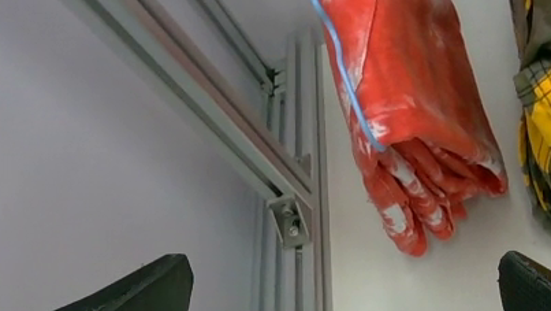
**Question:** Left of the end effector or right of it, where's the cloth at column 386, row 2?
**Answer:** right

**Question:** What depth does the camera see the cloth at column 386, row 2 at (centimeters)? Just the number.
**Answer:** 35.3

